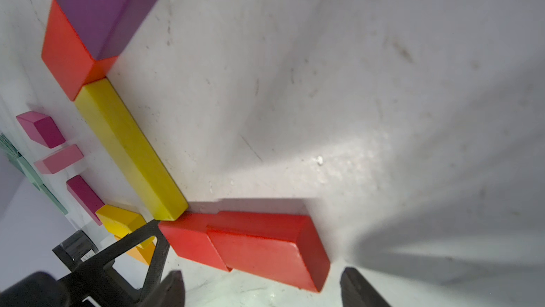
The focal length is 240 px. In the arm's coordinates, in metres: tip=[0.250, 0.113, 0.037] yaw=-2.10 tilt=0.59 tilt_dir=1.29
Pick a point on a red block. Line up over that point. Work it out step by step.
Red block: pixel (270, 246)
Going straight down, the gripper lands at: (276, 258)
Offset right in the image ≈ -0.004 m
Offset up in the image ≈ 0.006 m
Image right, in the arm's axes = (cos(yaw), sin(yaw)) = (cos(-2.10), sin(-2.10)) = (-0.505, -0.863)
Image up, in the arm's axes = (-sin(yaw), cos(yaw)) = (0.863, -0.505)
Move = offset right × image right + offset up × image up = -0.004 × (-0.505, -0.863) + 0.006 × (0.863, -0.505) = (0.007, 0.000) m
New position = tip + move = (0.250, 0.113) + (0.007, 0.000) = (0.257, 0.113) m
Distance to move = √(0.007² + 0.000²) = 0.007 m
Lined up before moving (within 0.02 m)? 0.007 < 0.02, so yes
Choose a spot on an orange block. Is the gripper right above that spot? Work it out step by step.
Orange block: pixel (74, 69)
Going straight down, the gripper lands at: (276, 258)
Offset right in the image ≈ -0.122 m
Offset up in the image ≈ 0.058 m
Image right, in the arm's axes = (cos(yaw), sin(yaw)) = (cos(-2.10), sin(-2.10)) = (-0.505, -0.863)
Image up, in the arm's axes = (-sin(yaw), cos(yaw)) = (0.863, -0.505)
Move = offset right × image right + offset up × image up = -0.122 × (-0.505, -0.863) + 0.058 × (0.863, -0.505) = (0.112, 0.076) m
New position = tip + move = (0.250, 0.113) + (0.112, 0.076) = (0.362, 0.189) m
Distance to move = √(0.112² + 0.076²) = 0.135 m
Lined up (within 0.02 m)? 0.135 ≥ 0.02, so no
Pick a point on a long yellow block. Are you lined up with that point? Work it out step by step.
Long yellow block: pixel (100, 105)
Going straight down, the gripper lands at: (276, 258)
Offset right in the image ≈ -0.116 m
Offset up in the image ≈ 0.039 m
Image right, in the arm's axes = (cos(yaw), sin(yaw)) = (cos(-2.10), sin(-2.10)) = (-0.505, -0.863)
Image up, in the arm's axes = (-sin(yaw), cos(yaw)) = (0.863, -0.505)
Move = offset right × image right + offset up × image up = -0.116 × (-0.505, -0.863) + 0.039 × (0.863, -0.505) = (0.092, 0.080) m
New position = tip + move = (0.250, 0.113) + (0.092, 0.080) = (0.342, 0.193) m
Distance to move = √(0.092² + 0.080²) = 0.122 m
Lined up (within 0.02 m)? 0.122 ≥ 0.02, so no
